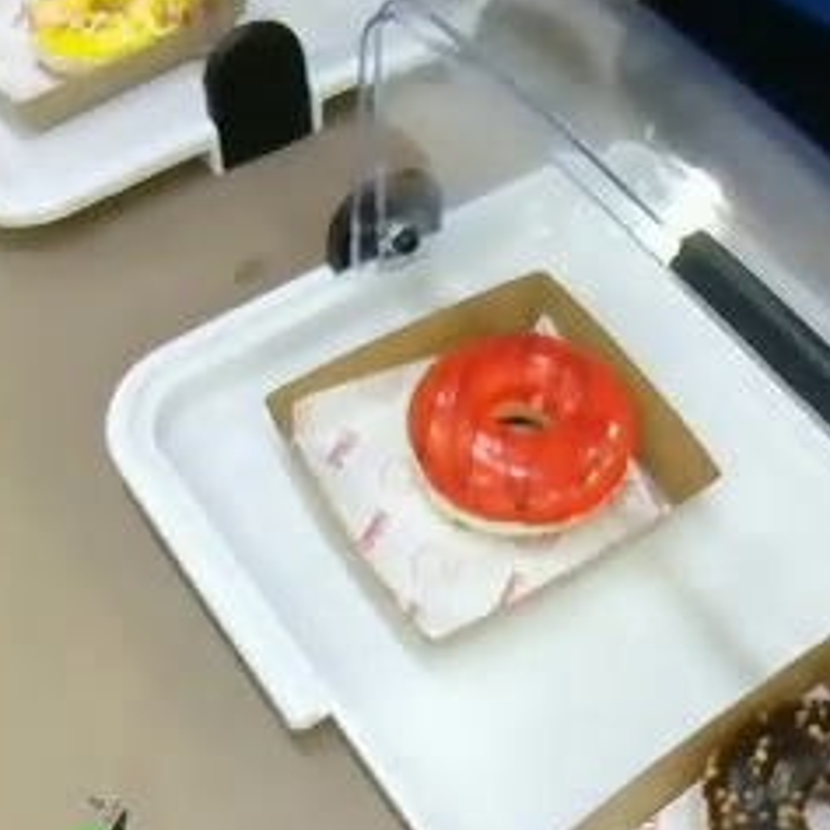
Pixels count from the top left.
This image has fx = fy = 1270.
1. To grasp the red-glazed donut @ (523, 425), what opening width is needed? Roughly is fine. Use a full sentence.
A gripper closing on the red-glazed donut @ (523, 425) needs an opening of about 0.09 meters.
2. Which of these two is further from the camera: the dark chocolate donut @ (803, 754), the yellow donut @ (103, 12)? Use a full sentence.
Seen from the camera, of the dark chocolate donut @ (803, 754) and the yellow donut @ (103, 12) the further one is the yellow donut.
